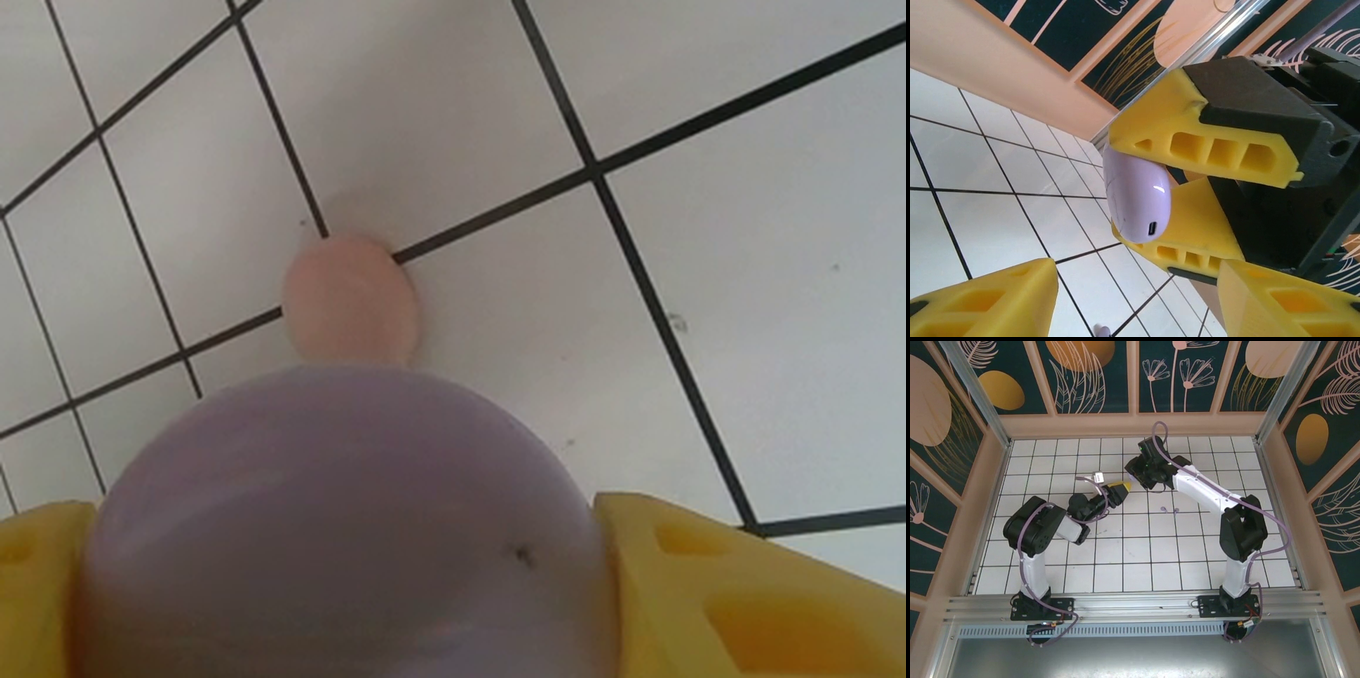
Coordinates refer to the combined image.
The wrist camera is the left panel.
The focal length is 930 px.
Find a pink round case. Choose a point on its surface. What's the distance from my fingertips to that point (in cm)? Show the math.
Where the fingertips would meet: pixel (344, 555), depth ~ 9.3 cm
Pink round case: pixel (348, 298), depth ~ 28.7 cm
Ahead = object depth - fingertip depth = 28.7 - 9.3 = 19.4 cm
Right of the fingertips ~ 0.6 cm
Down from the fingertips ~ -0.8 cm
Distance = sqrt(ahead**2 + right**2 + down**2) = sqrt(19.4**2 + 0.6**2 + (-0.8)**2) = 19.4 cm
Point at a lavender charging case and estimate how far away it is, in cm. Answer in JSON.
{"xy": [348, 580], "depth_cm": 6.7}
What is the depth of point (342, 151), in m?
0.303
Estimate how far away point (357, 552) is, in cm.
6.8
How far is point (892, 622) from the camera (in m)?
0.065
